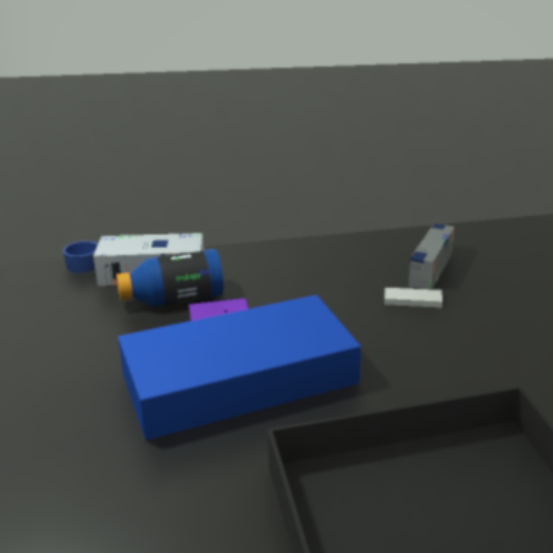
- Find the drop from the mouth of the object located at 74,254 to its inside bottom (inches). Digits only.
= 0.8
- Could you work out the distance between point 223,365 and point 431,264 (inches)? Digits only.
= 12.4
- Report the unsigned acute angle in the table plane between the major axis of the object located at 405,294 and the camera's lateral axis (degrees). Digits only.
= 8
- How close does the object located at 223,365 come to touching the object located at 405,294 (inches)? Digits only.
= 3.9
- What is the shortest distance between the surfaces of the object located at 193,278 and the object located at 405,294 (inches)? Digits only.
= 7.5
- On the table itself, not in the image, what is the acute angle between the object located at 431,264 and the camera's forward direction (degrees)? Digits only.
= 26
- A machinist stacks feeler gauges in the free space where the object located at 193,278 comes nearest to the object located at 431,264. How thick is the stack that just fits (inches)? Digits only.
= 8.9
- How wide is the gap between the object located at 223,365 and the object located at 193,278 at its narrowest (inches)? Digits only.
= 3.7
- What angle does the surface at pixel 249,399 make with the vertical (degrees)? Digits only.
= 0
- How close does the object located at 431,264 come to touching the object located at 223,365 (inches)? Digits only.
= 5.9
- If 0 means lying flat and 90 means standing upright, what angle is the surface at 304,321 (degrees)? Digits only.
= 0
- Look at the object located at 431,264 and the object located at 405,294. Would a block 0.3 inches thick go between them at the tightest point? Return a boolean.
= True
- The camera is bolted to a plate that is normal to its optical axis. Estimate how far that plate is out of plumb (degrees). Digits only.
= 28
